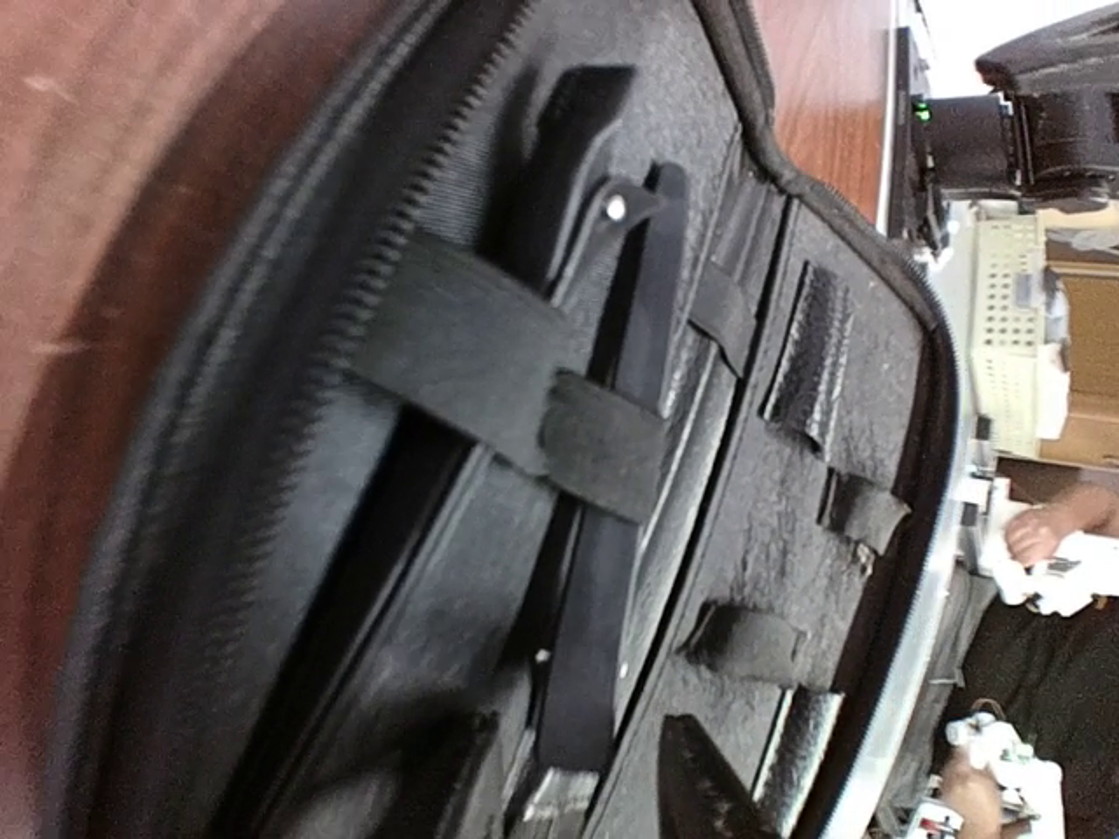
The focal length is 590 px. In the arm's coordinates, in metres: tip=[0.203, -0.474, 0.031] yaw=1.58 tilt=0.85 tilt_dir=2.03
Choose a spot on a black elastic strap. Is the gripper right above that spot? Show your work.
Black elastic strap: at (861, 511)
Where the gripper would land: (580, 741)
Offset right in the picture ~ 0.110 m
Offset up in the picture ~ 0.024 m
Picture right, in the arm's axes = (cos(yaw), sin(yaw)) = (cos(1.58), sin(1.58)) = (-0.009, 1.000)
Picture up, in the arm's axes = (-sin(yaw), cos(yaw)) = (-1.000, -0.009)
Move = offset right * picture right + offset up * picture up = 0.110 * (-0.009, 1.000) + 0.024 * (-1.000, -0.009) = (-0.025, 0.110) m
Goal = tip + move = (0.203, -0.474) + (-0.025, 0.110) = (0.178, -0.364) m
Distance to move = sqrt((-0.025)**2 + 0.110**2) = 0.113 m
Lined up (within 0.02 m)? 0.113 >= 0.02, so no
